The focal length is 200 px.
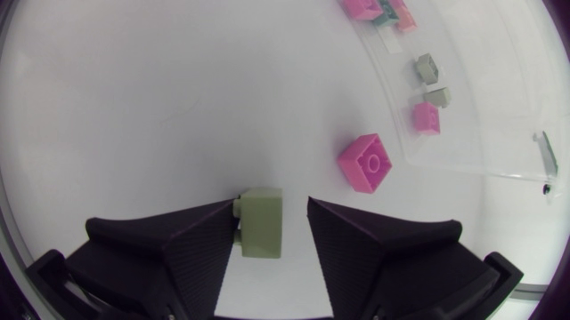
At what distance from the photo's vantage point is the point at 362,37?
0.554ft

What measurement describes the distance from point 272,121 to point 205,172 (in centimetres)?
5.1

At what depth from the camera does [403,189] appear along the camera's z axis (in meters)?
0.180

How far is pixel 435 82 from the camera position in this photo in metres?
0.191

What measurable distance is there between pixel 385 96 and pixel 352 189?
99mm

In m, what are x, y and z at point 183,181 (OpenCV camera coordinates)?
(-0.053, 0.018, 0.104)

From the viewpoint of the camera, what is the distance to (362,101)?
0.525ft

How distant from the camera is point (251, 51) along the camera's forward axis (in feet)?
0.406

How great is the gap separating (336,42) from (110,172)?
0.194 meters

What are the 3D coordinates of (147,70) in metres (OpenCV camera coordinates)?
(-0.078, -0.048, 0.098)

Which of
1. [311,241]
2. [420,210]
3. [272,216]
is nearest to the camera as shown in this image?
[272,216]

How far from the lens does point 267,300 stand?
0.388ft

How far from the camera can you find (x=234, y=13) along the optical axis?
120mm

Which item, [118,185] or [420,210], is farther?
[420,210]

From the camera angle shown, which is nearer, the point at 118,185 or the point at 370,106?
the point at 118,185

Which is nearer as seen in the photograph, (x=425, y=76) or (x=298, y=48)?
(x=298, y=48)

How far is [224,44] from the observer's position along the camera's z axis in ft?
0.384

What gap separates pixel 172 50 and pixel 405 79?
0.237 metres

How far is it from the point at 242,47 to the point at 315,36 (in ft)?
0.213

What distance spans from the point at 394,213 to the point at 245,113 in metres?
0.170

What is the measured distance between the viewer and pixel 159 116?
10.1cm

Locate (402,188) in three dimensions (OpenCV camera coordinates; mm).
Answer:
(129, 41, 178)

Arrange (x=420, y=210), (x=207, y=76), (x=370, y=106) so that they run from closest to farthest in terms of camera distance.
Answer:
(x=207, y=76), (x=370, y=106), (x=420, y=210)
